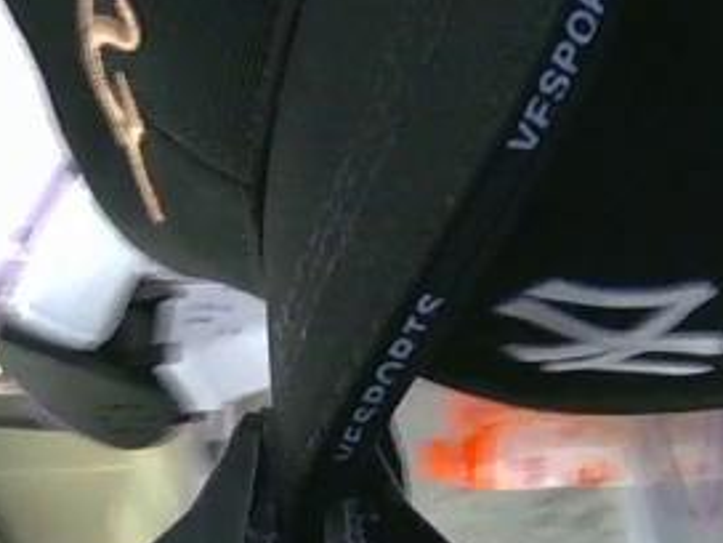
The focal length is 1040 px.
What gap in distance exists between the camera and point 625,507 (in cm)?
101.4

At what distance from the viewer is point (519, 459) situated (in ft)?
3.265

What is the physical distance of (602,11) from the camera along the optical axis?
0.104 metres

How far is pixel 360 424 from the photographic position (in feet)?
0.373

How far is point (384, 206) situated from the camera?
0.385 feet

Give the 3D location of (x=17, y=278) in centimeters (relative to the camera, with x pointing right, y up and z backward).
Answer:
(-18.7, -0.4, -55.8)

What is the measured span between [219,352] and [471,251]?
497mm

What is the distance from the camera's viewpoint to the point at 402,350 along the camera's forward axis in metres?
0.111

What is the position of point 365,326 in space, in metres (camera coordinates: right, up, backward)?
(0.000, -0.006, -0.113)

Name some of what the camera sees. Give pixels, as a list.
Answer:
- white logo [602,326]

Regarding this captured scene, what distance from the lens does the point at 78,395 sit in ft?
1.902

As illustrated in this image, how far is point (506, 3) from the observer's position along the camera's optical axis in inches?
4.33
